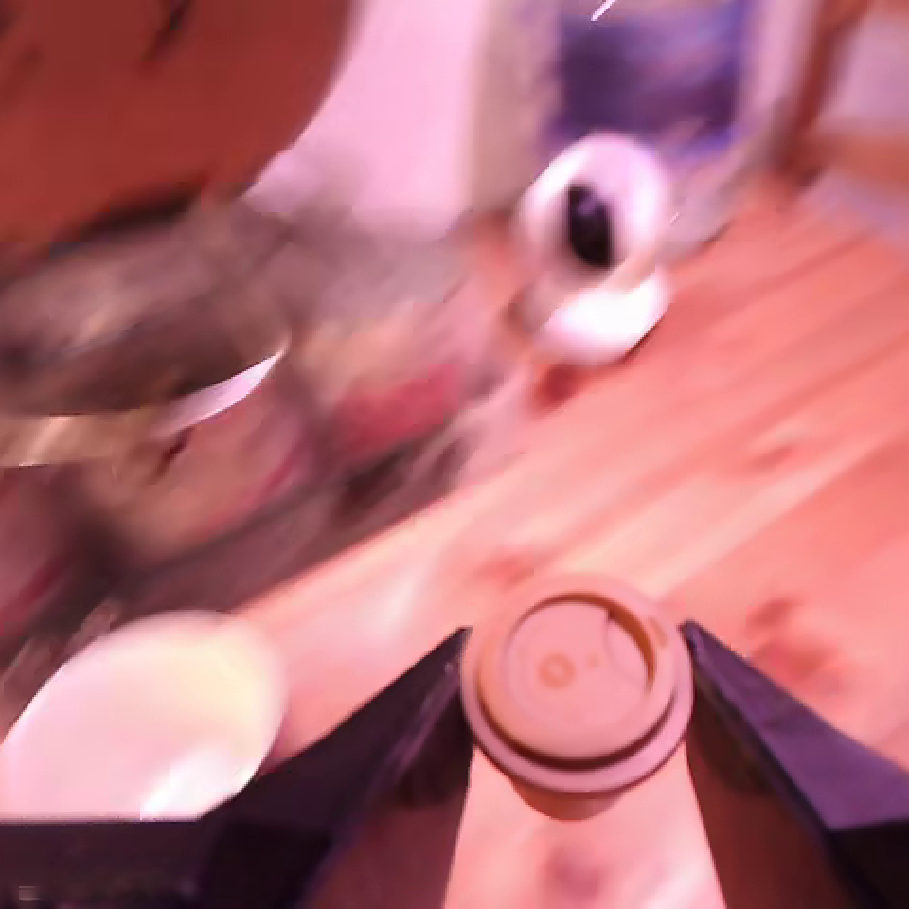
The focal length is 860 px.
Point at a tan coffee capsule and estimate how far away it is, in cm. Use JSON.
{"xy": [574, 690], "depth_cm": 10.6}
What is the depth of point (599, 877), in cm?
30.7
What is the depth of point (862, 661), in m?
0.368
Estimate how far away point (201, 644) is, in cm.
30.6
